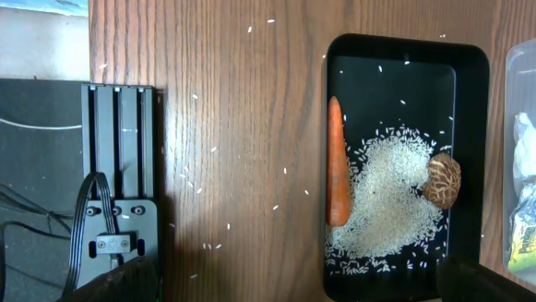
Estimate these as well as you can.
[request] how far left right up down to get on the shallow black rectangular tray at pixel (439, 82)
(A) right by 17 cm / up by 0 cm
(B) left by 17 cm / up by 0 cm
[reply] (A) right by 17 cm / up by 0 cm
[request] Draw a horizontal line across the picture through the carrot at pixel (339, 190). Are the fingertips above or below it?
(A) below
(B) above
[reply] (A) below
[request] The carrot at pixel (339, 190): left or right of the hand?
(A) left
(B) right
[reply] (B) right
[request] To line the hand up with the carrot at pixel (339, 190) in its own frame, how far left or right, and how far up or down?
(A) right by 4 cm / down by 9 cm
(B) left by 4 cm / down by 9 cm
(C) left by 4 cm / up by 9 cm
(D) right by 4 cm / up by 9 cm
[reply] (A) right by 4 cm / down by 9 cm
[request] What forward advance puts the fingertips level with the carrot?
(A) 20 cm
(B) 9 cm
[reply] (A) 20 cm
